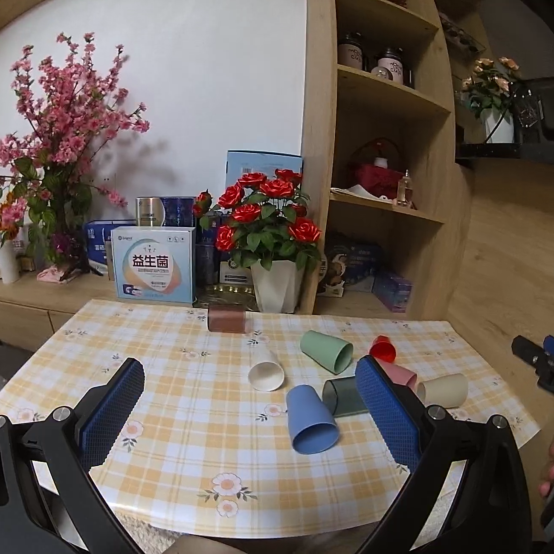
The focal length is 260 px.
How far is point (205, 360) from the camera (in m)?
0.526
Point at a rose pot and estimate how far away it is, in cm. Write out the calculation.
Location: (276, 285)
Opposite edges: (254, 287), (299, 287)
Span in the image = 299 - 254 = 45 px
True span ≈ 13.0 cm
Depth = focal length × true span / span in the image = 260 × 13.0 / 45 = 75.1 cm
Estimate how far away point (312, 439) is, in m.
0.335
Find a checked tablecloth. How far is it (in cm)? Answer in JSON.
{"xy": [173, 384], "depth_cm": 44.9}
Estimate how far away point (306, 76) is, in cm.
76.8
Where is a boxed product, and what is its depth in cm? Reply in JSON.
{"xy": [153, 264], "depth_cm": 78.1}
